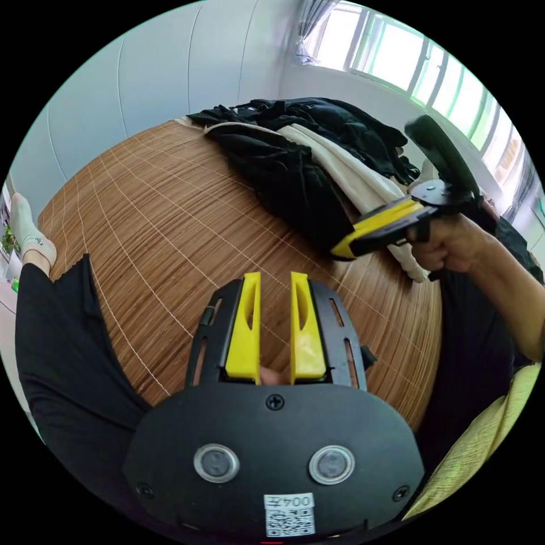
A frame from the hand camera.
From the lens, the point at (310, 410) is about 1.7 inches away.
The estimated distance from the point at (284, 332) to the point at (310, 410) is 5.3 inches.
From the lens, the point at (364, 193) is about 10.6 inches away.
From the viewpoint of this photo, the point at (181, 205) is 9.0 inches away.
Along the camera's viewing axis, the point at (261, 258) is 8.3 inches out.
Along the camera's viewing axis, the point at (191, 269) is 7.4 inches out.
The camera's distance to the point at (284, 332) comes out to 6.9 inches.
